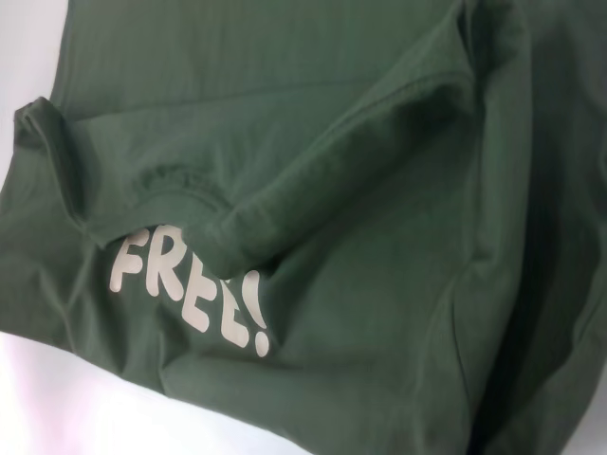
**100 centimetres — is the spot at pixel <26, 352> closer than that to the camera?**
Yep

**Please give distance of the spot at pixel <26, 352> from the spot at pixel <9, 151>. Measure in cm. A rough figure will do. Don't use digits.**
Twenty-three centimetres

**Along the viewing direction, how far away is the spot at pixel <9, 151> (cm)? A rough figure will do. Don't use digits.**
Sixty-three centimetres

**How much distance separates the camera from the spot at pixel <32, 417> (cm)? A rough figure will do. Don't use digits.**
Fifty centimetres

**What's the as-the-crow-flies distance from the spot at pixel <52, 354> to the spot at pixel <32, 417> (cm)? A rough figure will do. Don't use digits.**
Six centimetres

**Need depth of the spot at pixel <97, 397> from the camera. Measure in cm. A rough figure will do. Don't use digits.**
Forty-five centimetres

